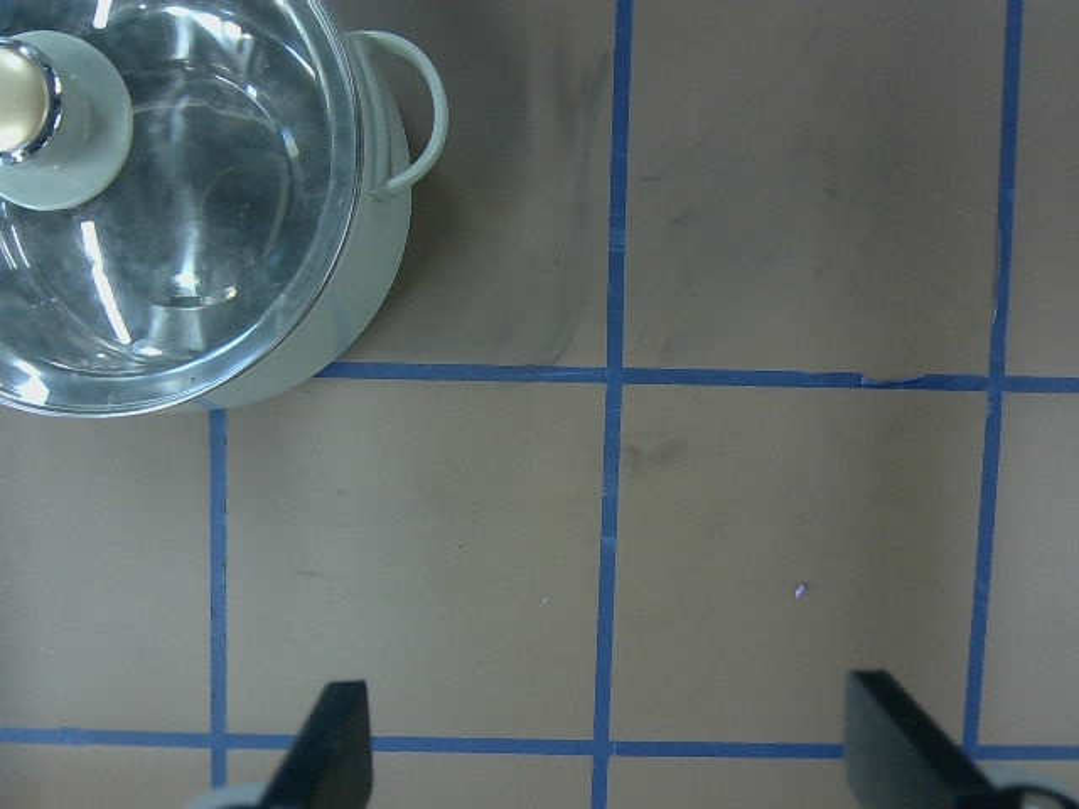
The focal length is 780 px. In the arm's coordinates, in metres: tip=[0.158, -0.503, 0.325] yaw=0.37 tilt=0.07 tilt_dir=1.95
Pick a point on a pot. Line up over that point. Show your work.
Pot: pixel (208, 172)
Spot straight below the gripper: (565, 486)
Offset right in the picture ≈ -0.186 m
Offset up in the picture ≈ 0.177 m
Picture right, in the arm's axes = (cos(yaw), sin(yaw)) = (cos(0.37), sin(0.37)) = (0.932, 0.362)
Picture up, in the arm's axes = (-sin(yaw), cos(yaw)) = (-0.362, 0.932)
Move = offset right * picture right + offset up * picture up = -0.186 * (0.932, 0.362) + 0.177 * (-0.362, 0.932) = (-0.237, 0.098) m
Goal = tip + move = (0.158, -0.503) + (-0.237, 0.098) = (-0.079, -0.405) m
Length of the move = sqrt((-0.237)^2 + 0.098^2) = 0.256 m
Lined up before the move (within 0.02 m)? 0.256 >= 0.02, so no
